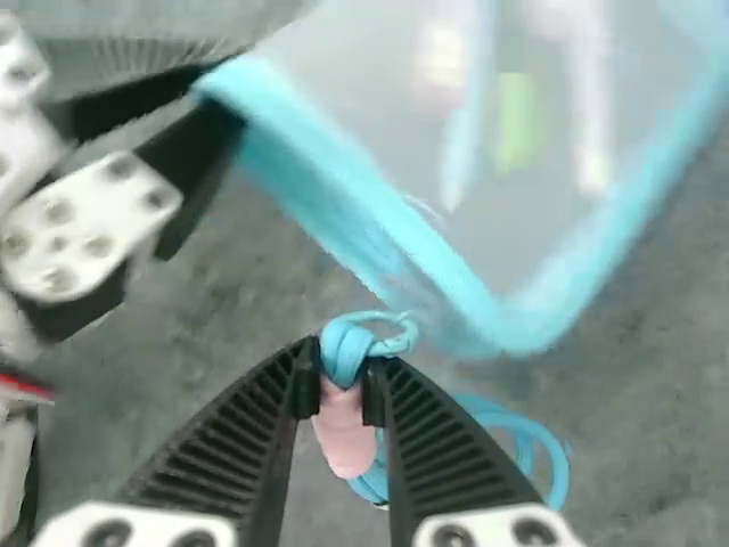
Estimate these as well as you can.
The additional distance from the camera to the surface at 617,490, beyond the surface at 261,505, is 16.5 centimetres.
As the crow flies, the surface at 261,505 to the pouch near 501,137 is 21.2 centimetres.
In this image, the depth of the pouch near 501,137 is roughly 25.0 centimetres.
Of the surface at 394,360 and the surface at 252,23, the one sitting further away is the surface at 252,23.
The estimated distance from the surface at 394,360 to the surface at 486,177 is 14.4 centimetres.
